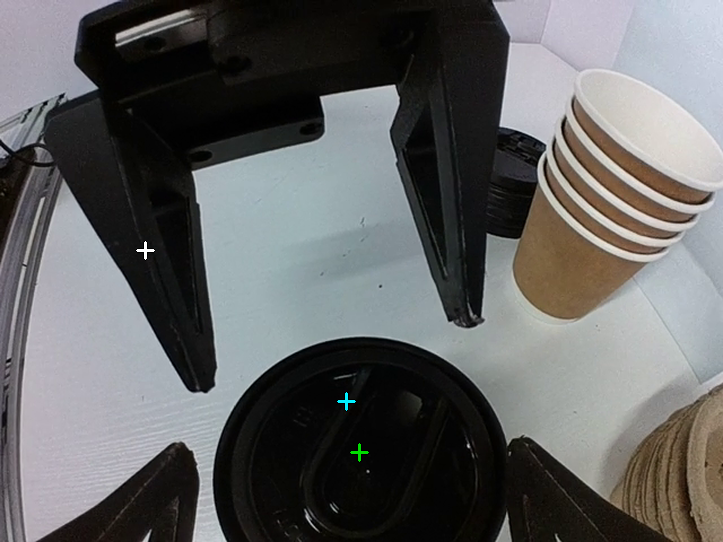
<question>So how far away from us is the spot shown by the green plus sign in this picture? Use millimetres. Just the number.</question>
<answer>97</answer>
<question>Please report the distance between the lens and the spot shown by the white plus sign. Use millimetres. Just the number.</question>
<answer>79</answer>
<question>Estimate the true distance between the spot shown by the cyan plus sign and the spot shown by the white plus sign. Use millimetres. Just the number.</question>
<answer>64</answer>
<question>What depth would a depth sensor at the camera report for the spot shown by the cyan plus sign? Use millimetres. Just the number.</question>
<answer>102</answer>
